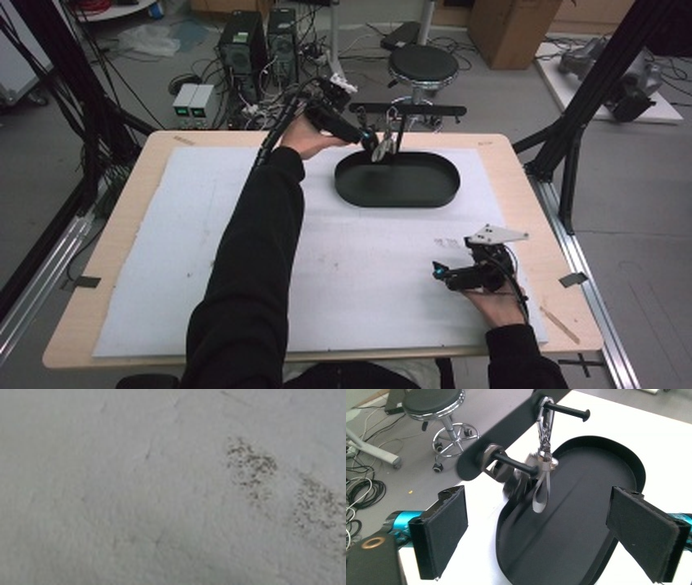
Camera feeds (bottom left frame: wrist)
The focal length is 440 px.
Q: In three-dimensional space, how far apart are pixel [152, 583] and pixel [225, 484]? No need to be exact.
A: 4 cm
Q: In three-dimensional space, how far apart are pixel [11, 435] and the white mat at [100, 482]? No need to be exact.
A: 4 cm
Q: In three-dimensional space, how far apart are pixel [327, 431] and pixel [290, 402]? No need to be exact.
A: 2 cm
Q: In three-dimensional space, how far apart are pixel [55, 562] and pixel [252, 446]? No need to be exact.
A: 8 cm
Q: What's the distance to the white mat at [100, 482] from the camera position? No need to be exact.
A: 15 cm
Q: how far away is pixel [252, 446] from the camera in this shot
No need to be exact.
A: 16 cm
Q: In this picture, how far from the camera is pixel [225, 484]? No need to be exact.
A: 15 cm
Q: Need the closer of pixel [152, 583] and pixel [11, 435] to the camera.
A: pixel [152, 583]
